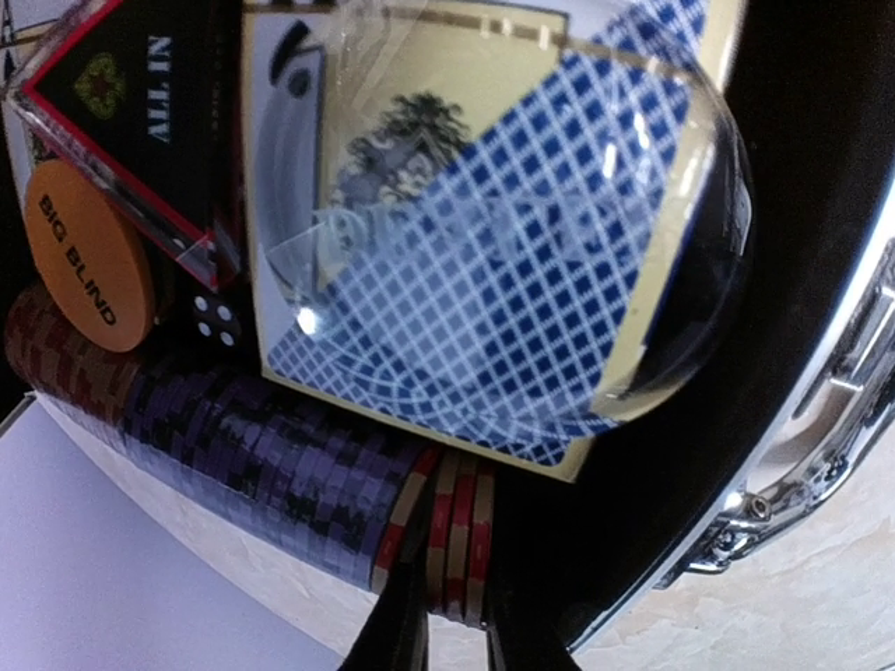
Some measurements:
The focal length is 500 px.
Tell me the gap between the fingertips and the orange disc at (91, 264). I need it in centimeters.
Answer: 10.3
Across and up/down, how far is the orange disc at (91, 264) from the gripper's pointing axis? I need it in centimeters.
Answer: left: 7.9, up: 6.3
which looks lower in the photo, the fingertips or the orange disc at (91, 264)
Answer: the fingertips
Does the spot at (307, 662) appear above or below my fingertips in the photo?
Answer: below
